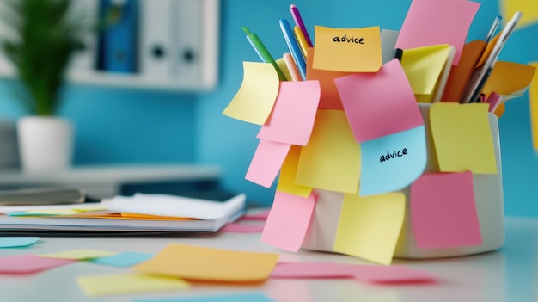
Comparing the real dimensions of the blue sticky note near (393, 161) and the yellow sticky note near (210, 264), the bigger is the yellow sticky note.
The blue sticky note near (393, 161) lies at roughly 70.0 centimeters from the camera.
